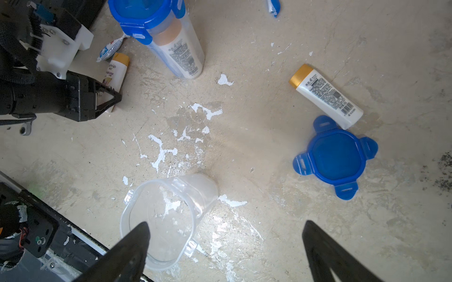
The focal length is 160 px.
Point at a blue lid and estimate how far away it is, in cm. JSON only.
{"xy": [336, 155], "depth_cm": 26.0}
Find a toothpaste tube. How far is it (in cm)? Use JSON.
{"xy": [112, 47], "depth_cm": 34.3}
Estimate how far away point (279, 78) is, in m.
0.294
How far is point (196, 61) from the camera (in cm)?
28.3
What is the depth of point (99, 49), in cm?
36.9
